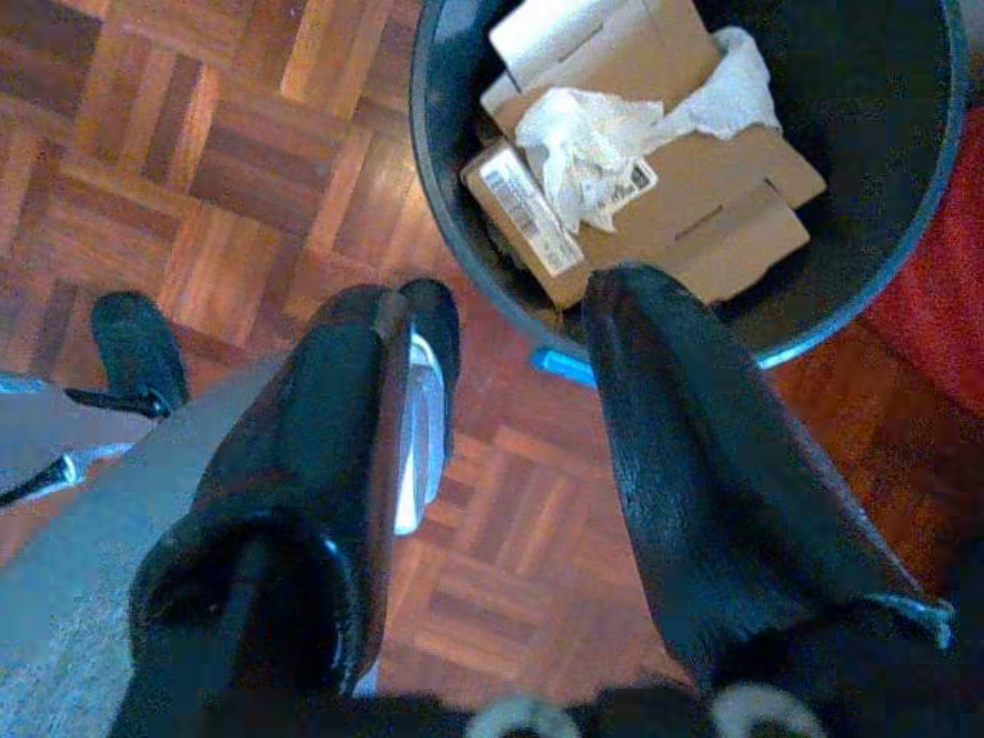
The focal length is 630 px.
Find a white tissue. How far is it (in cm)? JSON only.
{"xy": [586, 139], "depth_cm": 48.5}
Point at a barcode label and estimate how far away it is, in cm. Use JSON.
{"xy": [511, 183], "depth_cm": 47.5}
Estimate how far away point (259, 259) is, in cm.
64.4
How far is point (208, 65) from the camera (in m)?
0.61
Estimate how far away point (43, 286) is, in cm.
64.0
